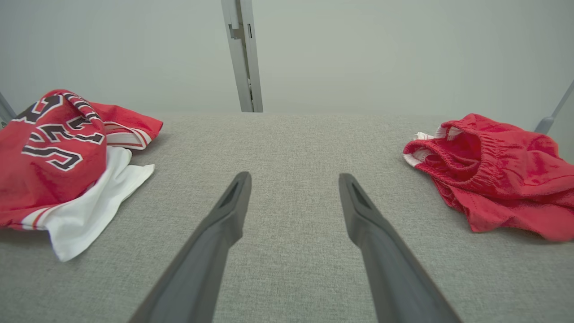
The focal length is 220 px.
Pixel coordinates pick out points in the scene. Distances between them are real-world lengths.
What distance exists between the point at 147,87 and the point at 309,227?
799mm

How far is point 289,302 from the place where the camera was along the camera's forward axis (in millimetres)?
161

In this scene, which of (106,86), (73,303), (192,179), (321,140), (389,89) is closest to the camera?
(73,303)

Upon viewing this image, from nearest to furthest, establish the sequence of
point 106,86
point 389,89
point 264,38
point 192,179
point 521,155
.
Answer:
point 521,155 → point 192,179 → point 264,38 → point 389,89 → point 106,86

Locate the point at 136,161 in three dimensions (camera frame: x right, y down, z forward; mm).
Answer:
(-207, 2, 300)

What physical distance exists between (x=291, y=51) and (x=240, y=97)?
0.22 m

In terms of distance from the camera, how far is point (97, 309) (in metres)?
0.16

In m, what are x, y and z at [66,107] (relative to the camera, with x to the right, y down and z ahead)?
(-0.252, -0.060, 0.242)

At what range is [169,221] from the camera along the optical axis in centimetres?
21.9

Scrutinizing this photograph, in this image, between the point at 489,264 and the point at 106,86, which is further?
the point at 106,86

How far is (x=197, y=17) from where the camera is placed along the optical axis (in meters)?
0.61

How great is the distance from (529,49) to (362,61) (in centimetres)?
47.0

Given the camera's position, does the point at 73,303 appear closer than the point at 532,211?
Yes

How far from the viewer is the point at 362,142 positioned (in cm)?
32.2

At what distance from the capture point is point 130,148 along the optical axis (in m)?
0.33

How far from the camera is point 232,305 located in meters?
0.16

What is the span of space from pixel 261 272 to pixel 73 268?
168 millimetres

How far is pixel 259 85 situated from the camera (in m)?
0.72

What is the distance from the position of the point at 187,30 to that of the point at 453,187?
0.74m

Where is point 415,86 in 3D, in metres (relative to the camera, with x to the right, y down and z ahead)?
(0.400, -0.228, 0.670)

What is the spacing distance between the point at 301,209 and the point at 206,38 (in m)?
0.64

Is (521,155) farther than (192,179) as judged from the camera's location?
No

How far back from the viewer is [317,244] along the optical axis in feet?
0.64
